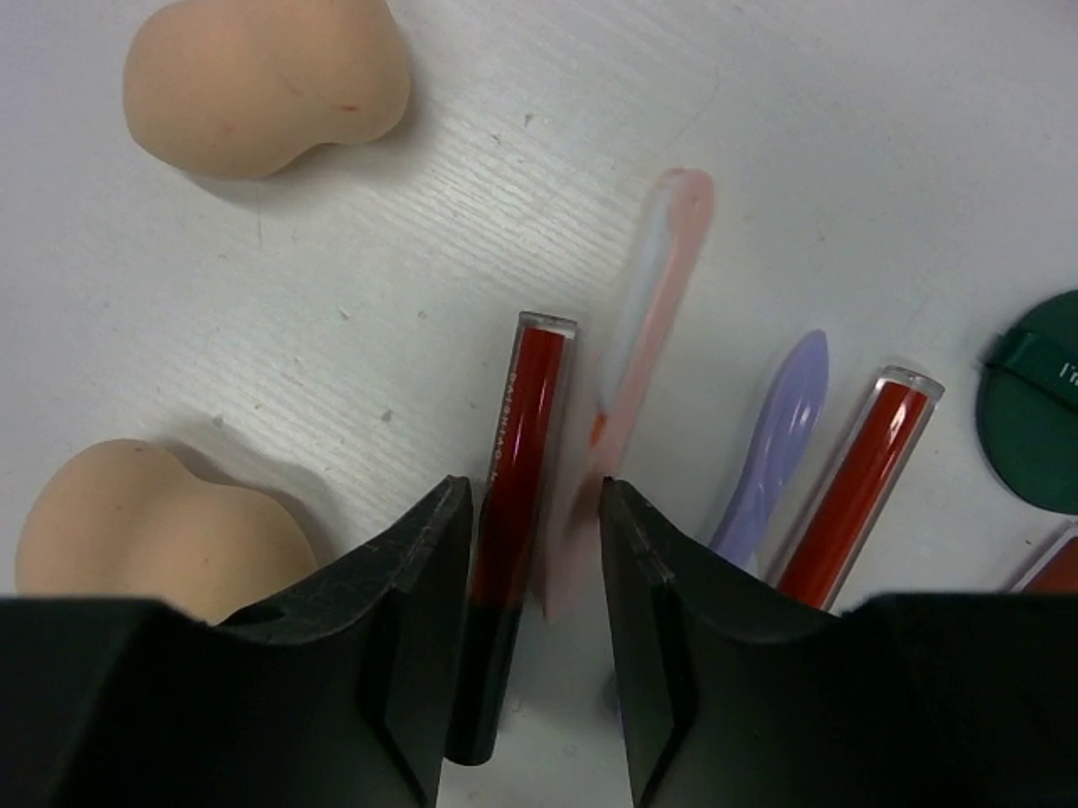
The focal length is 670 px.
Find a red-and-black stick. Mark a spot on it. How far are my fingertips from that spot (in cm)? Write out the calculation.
Where the fingertips would meet: pixel (533, 494), depth: about 14.9 cm
Red-and-black stick: pixel (529, 404), depth: about 14.7 cm
Forward = object depth - fingertip depth = 14.7 - 14.9 = -0.2 cm
Right of the fingertips: about -0.1 cm
Down from the fingertips: about -2.0 cm
Total distance = sqrt(forward^2 + right^2 + down^2) = sqrt((-0.2)^2 + (-0.1)^2 + (-2.0)^2) = 2.0 cm
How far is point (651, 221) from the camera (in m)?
0.148
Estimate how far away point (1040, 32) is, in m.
0.143
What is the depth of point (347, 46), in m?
0.118
